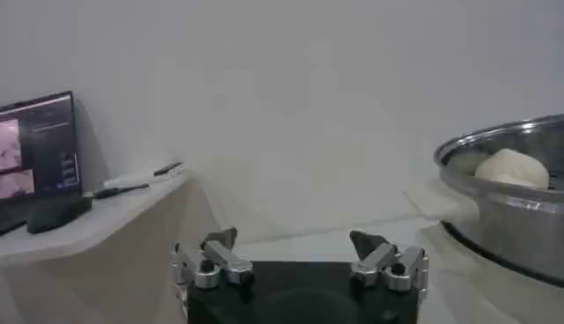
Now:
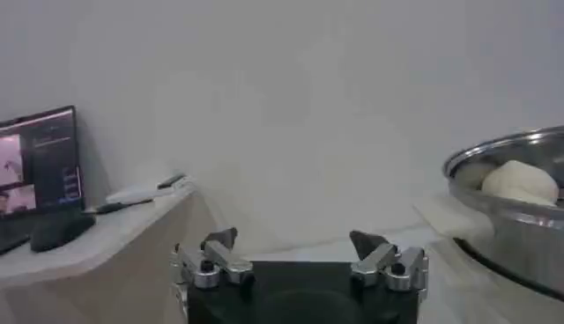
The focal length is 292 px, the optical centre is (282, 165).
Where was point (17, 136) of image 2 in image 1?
[15, 121]
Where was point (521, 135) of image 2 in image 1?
[514, 124]
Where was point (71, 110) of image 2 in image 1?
[69, 96]
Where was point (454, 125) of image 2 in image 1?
[451, 116]
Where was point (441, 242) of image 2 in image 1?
[429, 228]
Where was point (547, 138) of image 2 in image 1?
[539, 128]
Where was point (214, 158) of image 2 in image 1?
[211, 145]
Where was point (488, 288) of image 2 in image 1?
[474, 271]
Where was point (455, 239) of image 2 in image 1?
[442, 223]
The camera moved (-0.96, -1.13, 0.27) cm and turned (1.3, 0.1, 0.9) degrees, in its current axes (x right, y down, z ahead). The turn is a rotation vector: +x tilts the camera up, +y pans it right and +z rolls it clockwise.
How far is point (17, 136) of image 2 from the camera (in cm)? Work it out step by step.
Same point in image 1: (15, 121)
Lens distortion: small
Corrected for the turn = (15, 121) rotated by (-1.3, -0.1, -0.9) degrees = (14, 132)
Parallax in y = 132 - 136 = -4 px, too small to triangulate
Depth by eye ≈ 71.1 cm
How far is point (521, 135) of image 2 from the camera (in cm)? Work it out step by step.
Same point in image 1: (514, 124)
Lens distortion: small
Corrected for the turn = (514, 124) rotated by (-1.3, -0.1, -0.9) degrees = (512, 127)
Parallax in x = 512 - 521 = -9 px, too small to triangulate
Depth by eye ≈ 39.7 cm
